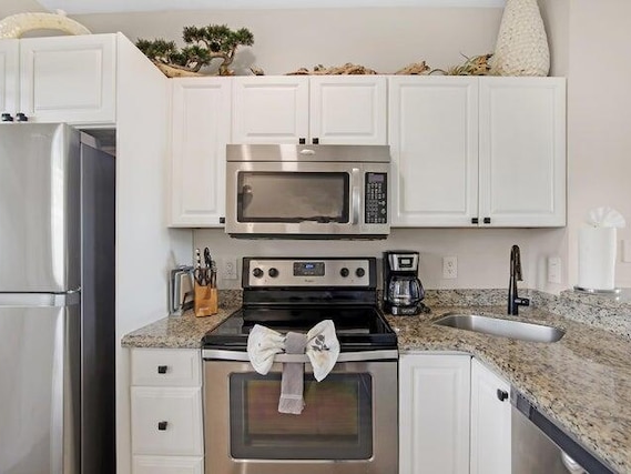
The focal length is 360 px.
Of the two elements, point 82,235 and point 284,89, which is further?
point 284,89

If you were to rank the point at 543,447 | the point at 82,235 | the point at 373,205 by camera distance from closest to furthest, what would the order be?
the point at 543,447
the point at 82,235
the point at 373,205

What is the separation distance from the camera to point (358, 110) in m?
1.89

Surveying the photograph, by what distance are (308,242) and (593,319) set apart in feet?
4.82

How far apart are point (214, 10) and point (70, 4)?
2.78ft

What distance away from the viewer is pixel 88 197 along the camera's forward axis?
1531 millimetres

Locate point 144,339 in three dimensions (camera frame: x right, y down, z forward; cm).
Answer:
(-72, 43, 154)

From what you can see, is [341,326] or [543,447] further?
[341,326]

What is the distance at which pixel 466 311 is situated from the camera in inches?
79.2

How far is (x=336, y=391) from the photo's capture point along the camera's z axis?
1.49m

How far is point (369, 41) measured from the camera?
2.20 m

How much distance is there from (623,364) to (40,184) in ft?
7.12

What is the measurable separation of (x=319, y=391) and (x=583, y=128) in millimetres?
1819

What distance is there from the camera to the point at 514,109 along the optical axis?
1.85m

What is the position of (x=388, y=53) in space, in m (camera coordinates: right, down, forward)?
(0.45, -1.13, 2.20)

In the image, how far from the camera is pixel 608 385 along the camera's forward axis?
3.19 ft

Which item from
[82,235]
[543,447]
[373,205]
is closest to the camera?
[543,447]

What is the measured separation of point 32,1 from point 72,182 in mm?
1465

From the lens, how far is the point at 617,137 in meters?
1.76

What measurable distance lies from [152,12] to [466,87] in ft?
6.38

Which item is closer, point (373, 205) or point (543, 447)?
point (543, 447)

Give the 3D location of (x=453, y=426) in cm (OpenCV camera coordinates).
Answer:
(57, 78, 146)

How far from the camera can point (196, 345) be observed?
1513 millimetres
